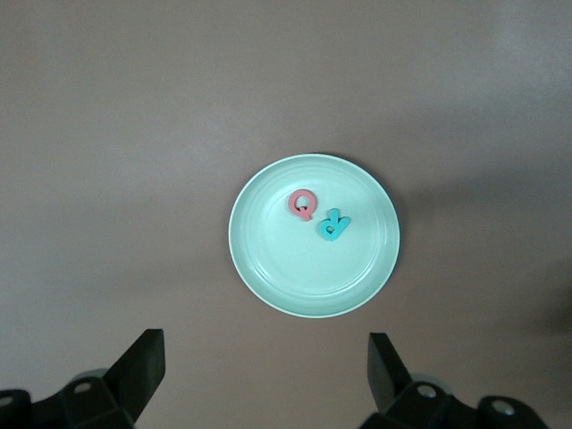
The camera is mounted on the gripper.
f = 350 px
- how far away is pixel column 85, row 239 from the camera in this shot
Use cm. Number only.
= 47.2
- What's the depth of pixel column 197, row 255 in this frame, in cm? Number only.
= 45.6
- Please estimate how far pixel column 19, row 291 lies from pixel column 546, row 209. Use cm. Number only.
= 70.8
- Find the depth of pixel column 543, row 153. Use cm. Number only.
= 37.6
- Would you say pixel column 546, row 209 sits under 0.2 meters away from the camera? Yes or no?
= no
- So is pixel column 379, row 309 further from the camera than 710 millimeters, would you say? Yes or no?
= no
